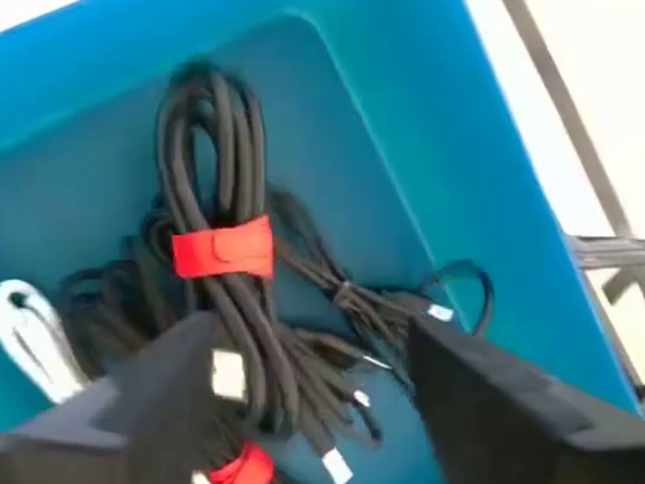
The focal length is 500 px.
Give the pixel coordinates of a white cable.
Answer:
(25,322)

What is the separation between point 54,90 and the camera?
0.483 ft

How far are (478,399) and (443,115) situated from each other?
138mm

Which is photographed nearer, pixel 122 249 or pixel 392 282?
pixel 122 249

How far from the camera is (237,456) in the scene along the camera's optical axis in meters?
0.177

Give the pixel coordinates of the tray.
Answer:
(427, 88)

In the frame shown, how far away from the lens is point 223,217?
15.0 centimetres

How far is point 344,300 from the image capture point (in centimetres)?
21.0

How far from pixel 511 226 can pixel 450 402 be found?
125 mm

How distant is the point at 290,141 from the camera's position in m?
0.209

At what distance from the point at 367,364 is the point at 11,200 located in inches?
6.06

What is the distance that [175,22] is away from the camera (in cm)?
15.2

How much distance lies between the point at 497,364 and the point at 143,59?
147 millimetres

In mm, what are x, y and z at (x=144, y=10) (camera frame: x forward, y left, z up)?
(132, 49, 63)

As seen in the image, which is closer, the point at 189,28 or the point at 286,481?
the point at 189,28

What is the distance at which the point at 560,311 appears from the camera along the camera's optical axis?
0.658 ft

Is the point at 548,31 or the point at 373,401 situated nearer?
the point at 373,401

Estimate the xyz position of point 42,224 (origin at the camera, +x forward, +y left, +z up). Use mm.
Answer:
(168, 99, 6)

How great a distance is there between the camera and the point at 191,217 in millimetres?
143

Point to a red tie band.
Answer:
(221,252)
